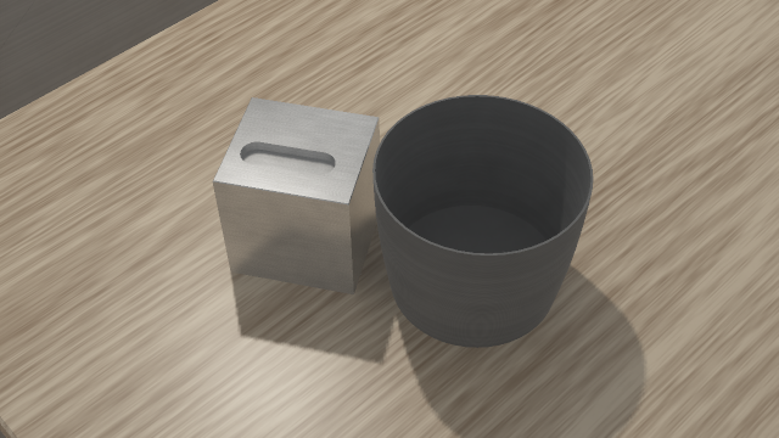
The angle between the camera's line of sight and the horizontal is 49 deg.
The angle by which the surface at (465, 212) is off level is 1 deg.
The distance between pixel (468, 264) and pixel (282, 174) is 11.1cm.
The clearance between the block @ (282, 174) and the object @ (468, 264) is 0.8cm.
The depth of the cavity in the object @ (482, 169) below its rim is 8.0cm.
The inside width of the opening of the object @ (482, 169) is 10.6cm.
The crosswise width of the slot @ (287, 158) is 1.6cm.
